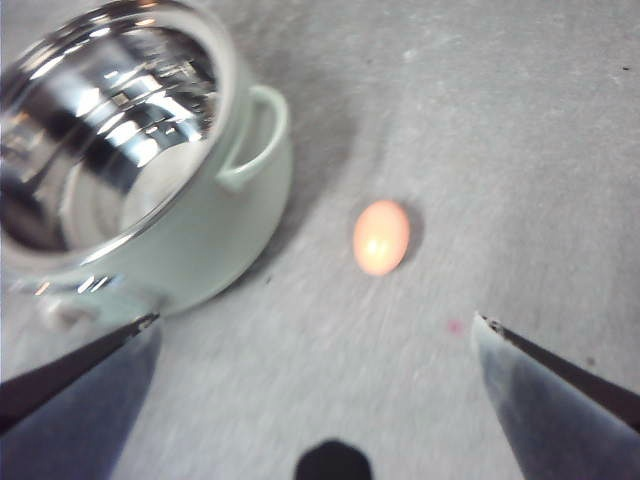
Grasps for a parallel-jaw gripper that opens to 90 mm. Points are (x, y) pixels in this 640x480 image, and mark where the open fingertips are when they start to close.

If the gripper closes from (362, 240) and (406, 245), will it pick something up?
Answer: No

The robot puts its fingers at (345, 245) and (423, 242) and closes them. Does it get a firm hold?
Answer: Yes

